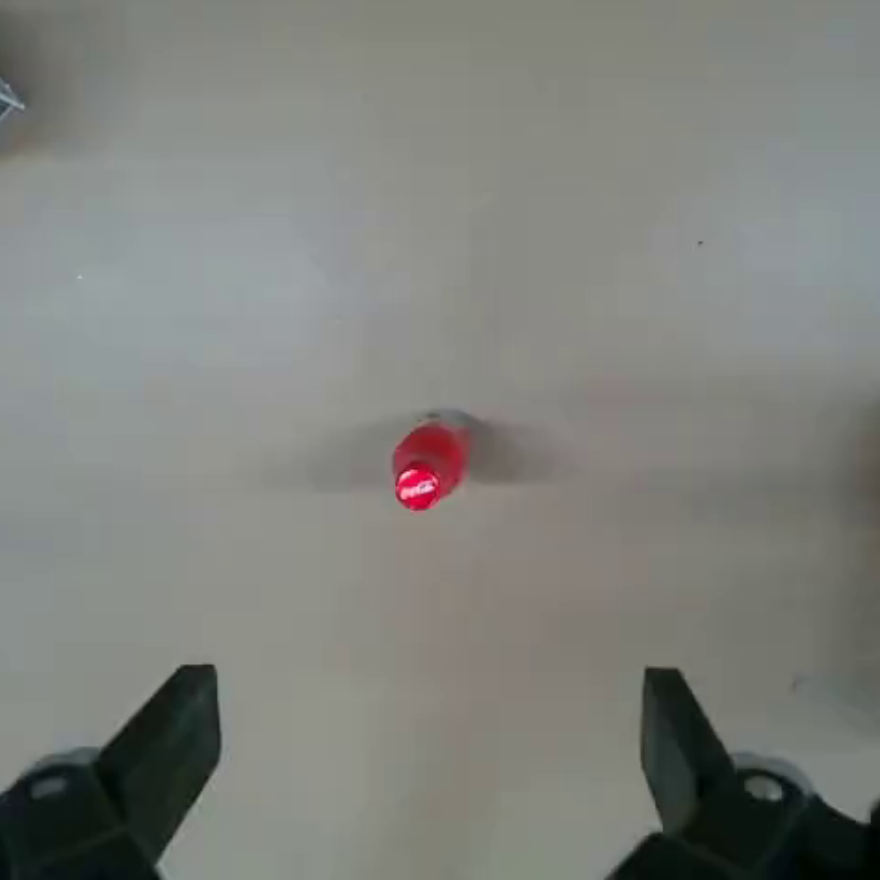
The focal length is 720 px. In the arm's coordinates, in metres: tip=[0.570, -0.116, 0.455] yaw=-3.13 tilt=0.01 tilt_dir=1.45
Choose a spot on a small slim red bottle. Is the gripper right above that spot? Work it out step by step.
Small slim red bottle: pixel (429, 457)
Where the gripper would land: (473, 430)
Gap right in the image ≈ -0.025 m
Gap up in the image ≈ -0.001 m
Image right, in the arm's axes = (cos(yaw), sin(yaw)) = (cos(-3.13), sin(-3.13)) = (-1.000, -0.012)
Image up, in the arm's axes = (-sin(yaw), cos(yaw)) = (0.012, -1.000)
Move = gap right × image right + gap up × image up = -0.025 × (-1.000, -0.012) + (-0.001) × (0.012, -1.000) = (0.025, 0.001) m
New position = tip + move = (0.570, -0.116) + (0.025, 0.001) = (0.595, -0.115) m
Distance to move = √(0.025² + 0.001²) = 0.025 m
Lined up (within 0.02 m)? 0.025 ≥ 0.02, so no
